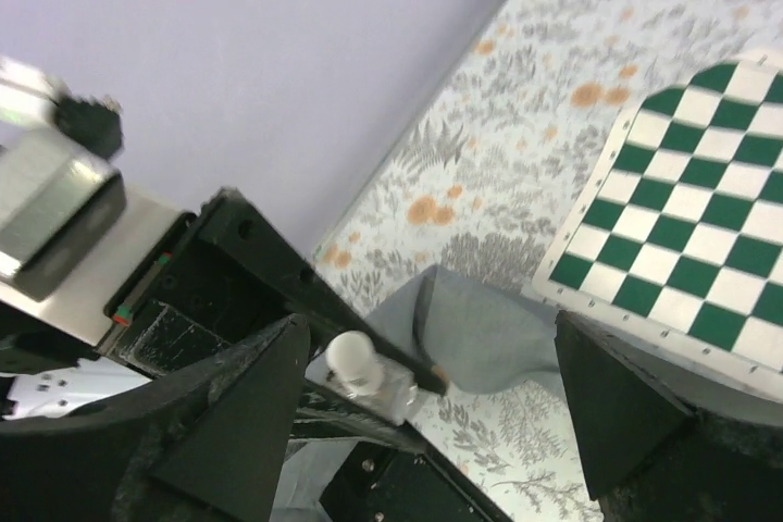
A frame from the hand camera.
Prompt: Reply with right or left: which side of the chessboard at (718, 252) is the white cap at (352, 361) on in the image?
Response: left

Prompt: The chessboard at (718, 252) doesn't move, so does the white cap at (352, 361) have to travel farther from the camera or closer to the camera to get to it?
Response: farther

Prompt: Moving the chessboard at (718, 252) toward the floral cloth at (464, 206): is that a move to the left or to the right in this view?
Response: left

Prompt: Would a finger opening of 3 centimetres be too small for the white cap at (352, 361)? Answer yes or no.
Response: no

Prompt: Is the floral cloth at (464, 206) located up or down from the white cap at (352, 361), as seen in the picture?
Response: up

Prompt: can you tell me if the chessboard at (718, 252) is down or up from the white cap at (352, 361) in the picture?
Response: up

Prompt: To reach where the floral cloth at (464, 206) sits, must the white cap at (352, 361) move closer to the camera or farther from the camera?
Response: farther

